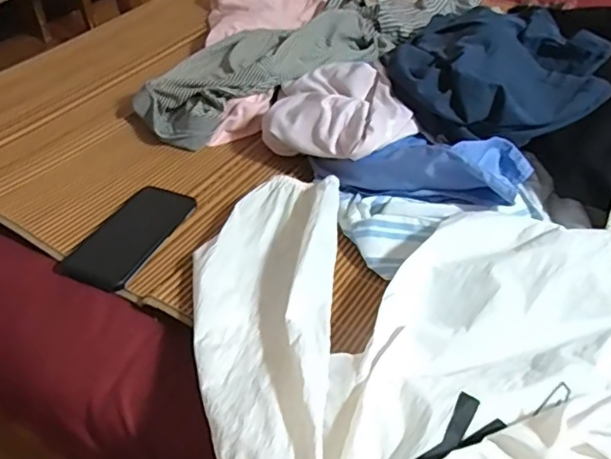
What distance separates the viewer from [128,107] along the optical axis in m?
0.811

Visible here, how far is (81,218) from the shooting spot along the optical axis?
65.0 cm

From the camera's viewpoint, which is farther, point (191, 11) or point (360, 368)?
point (191, 11)

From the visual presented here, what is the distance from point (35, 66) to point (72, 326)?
0.558 meters

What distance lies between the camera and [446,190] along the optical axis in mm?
621

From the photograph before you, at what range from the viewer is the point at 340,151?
2.172 feet

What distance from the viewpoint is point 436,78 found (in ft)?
2.192

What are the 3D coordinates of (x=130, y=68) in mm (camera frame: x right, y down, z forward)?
(-289, -266, 920)

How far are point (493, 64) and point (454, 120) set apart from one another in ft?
0.293

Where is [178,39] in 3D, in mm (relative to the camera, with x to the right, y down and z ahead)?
(-228, -340, 997)

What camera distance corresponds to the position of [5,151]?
2.460ft

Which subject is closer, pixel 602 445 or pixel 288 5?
pixel 602 445

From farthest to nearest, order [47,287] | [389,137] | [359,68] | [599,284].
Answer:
[359,68] > [389,137] > [47,287] > [599,284]

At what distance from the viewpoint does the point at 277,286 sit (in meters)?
0.566

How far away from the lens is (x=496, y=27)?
70.7cm

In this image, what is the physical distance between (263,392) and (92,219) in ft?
1.092

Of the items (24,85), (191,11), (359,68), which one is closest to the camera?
(359,68)

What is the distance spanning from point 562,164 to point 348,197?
0.244 metres

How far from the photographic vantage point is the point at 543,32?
2.310ft

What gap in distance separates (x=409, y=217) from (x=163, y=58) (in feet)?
1.875

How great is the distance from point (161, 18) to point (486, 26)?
0.620m

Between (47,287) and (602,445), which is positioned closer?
(602,445)

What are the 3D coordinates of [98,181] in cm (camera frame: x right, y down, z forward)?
(-26.0, -6.0, 69.8)
